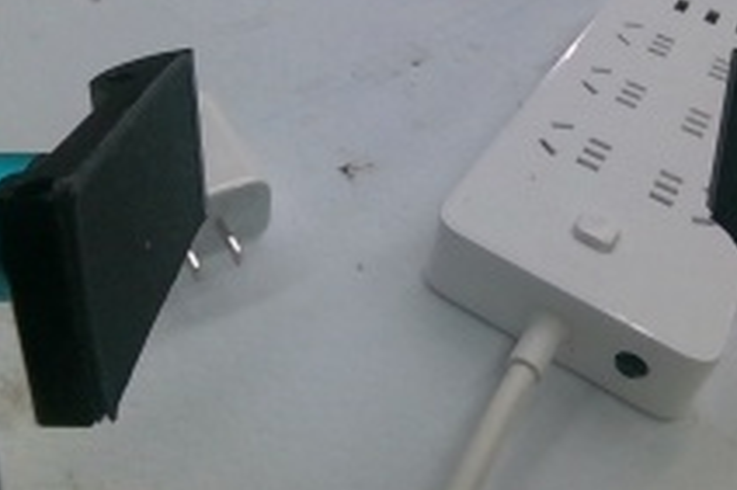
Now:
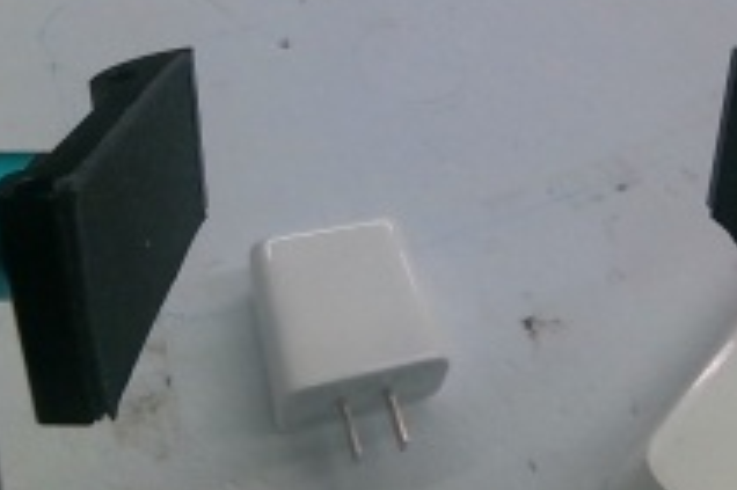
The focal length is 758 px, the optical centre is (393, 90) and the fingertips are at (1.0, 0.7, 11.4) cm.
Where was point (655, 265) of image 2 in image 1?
[450, 113]
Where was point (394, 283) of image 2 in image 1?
[213, 137]
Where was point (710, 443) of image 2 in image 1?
[491, 198]
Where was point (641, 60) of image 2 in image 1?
out of view
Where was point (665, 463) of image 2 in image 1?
[456, 217]
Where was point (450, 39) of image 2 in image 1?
out of view
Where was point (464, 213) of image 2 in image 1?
[279, 100]
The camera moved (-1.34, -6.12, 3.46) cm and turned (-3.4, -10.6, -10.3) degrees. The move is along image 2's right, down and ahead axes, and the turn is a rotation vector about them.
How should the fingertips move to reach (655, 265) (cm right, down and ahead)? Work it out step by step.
Match in image 1: (450, 113)
Lens distortion: small
Without the rotation = (450, 113) rotated by (3.4, 10.6, 10.3) degrees = (593, 91)
Parallax in y = 91 - 265 = -174 px
Pixels from centre = 91 - 90 = 1 px
Depth = (focal length × move down - pixels from centre × move ahead) / parallax = (758 × (-6.12) - 1 × 3.46) / (-174) = (-4638.96 - 3.46) / (-174) = -4642.42 / (-174) = 26.7 cm
Right of the camera = (x - centre x) × depth / focal length = (655 - 393) × 26.7 / 758 = 9.2 cm
Down from the camera = (y - centre y) × depth / focal length = (265 - 90) × 26.7 / 758 = 6.2 cm
Offset = (right, down, depth) - fingertips = (9.2, 6.2, 26.7) - (1.0, 0.7, 11.4) = (8.2, 5.5, 15.3) cm
If I closed now, would that point be between the fingertips? no
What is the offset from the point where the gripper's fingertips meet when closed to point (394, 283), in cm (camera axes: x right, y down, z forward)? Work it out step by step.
Match in image 1: (213, 137)
Lens distortion: small
Without the rotation = (213, 137) rotated by (3.4, 10.6, 10.3) degrees = (355, 72)
Parallax in y = 72 - 283 = -211 px
Pixels from centre = 72 - 90 = -18 px
Depth = (focal length × move down - pixels from centre × move ahead) / parallax = (758 × (-6.12) - (-18) × 3.46) / (-211) = (-4638.96 - (-62.28)) / (-211) = -4576.68 / (-211) = 21.7 cm
Right of the camera = (x - centre x) × depth / focal length = (394 - 393) × 21.7 / 758 = 0.0 cm
Down from the camera = (y - centre y) × depth / focal length = (283 - 90) × 21.7 / 758 = 5.5 cm
Offset = (right, down, depth) - fingertips = (0.0, 5.5, 21.7) - (1.0, 0.7, 11.4) = (-1.0, 4.8, 10.3) cm
If I closed now, would that point be between the fingertips? no
